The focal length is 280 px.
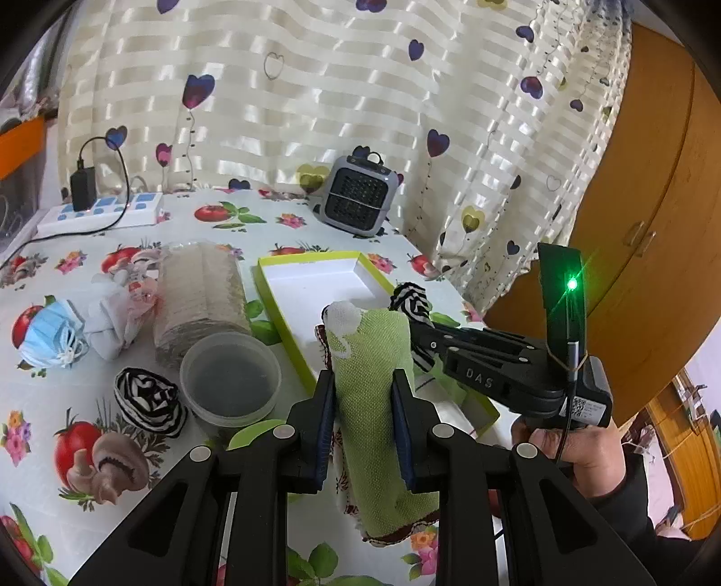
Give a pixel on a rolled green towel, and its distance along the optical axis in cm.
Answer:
(374,383), 10.4 cm

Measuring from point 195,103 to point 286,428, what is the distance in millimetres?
512

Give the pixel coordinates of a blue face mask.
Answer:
(50, 334)

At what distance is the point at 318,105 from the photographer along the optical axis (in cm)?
42.2

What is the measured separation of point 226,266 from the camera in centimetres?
24.1

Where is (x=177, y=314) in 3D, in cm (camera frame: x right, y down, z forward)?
(-13.8, 0.6, 17.8)

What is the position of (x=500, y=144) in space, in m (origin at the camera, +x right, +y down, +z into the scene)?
(0.348, -0.401, 0.536)

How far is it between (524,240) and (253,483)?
95.2cm

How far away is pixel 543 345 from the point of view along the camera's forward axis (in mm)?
190

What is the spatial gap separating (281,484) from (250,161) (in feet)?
1.798

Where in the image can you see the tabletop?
[54,397]

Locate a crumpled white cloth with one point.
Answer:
(113, 316)

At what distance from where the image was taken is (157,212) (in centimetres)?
33.7

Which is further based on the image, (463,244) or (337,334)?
(463,244)

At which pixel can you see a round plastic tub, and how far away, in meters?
[230, 383], 0.161 meters

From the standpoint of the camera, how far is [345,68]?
0.381m

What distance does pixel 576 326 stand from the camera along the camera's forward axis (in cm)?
12.5

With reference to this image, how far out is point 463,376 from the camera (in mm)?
162

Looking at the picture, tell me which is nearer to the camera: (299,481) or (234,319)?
(299,481)

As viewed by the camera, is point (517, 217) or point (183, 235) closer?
point (183, 235)

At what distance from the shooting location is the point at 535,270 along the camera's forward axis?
876mm

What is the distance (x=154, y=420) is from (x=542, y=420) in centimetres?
26.5
